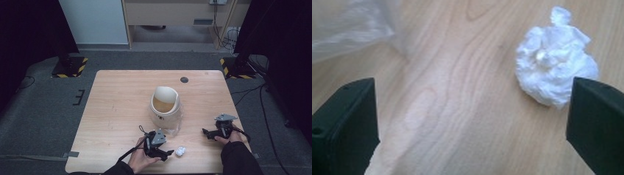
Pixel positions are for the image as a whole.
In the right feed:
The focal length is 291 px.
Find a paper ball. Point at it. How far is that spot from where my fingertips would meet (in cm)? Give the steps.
Where the fingertips would meet: at (469, 96), depth: about 11.2 cm
Paper ball: at (553, 64), depth: about 13.2 cm
Forward = object depth - fingertip depth = 13.2 - 11.2 = 2.0 cm
Right of the fingertips: about 4.0 cm
Down from the fingertips: about -1.3 cm
Total distance = sqrt(forward^2 + right^2 + down^2) = sqrt(2.0^2 + 4.0^2 + (-1.3)^2) = 4.7 cm
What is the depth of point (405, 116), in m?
0.141
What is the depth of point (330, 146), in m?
0.065
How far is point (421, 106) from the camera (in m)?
0.145
